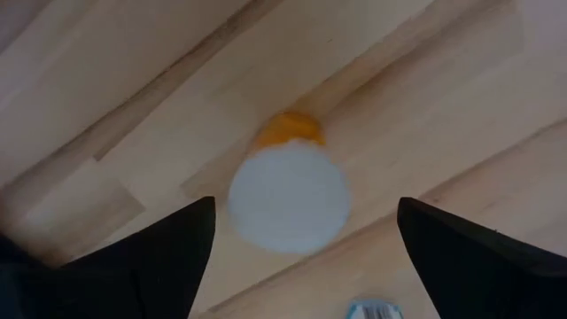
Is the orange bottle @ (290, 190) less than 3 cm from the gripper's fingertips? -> Yes
